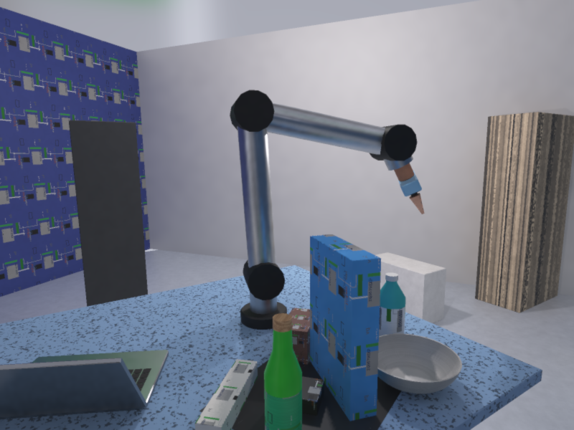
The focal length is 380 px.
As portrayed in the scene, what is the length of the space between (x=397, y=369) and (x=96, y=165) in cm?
189.4

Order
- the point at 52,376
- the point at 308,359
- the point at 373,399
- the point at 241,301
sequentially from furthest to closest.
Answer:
the point at 241,301, the point at 308,359, the point at 373,399, the point at 52,376

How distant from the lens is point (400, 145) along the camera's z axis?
107.2 centimetres

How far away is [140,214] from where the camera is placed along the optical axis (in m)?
2.23

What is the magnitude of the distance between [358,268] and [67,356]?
2.401ft

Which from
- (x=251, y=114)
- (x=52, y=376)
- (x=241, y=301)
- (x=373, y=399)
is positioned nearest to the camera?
(x=52, y=376)

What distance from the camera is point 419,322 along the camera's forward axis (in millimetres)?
1079

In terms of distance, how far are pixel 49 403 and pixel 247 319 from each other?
0.50 meters

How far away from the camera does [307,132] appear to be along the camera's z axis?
102.5cm

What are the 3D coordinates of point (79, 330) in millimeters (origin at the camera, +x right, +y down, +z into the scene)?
(-583, 323, 1055)

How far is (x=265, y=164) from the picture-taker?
1.01 m

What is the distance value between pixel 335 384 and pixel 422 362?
0.24m

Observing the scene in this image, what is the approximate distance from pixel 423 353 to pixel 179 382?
21.58 inches

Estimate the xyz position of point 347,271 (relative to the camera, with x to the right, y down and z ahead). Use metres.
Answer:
(0.106, 0.098, 0.657)

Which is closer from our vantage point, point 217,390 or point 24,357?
point 217,390

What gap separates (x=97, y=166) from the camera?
2.08 meters

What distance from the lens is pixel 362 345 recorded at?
2.183 ft

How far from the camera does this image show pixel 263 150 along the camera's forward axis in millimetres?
1001

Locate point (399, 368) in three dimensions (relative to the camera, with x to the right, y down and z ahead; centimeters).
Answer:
(25.1, 34.4, 84.1)

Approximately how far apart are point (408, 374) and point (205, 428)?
1.459 ft

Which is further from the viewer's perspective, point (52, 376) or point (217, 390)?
point (217, 390)

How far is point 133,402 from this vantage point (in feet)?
2.29

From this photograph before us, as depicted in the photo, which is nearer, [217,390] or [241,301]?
[217,390]
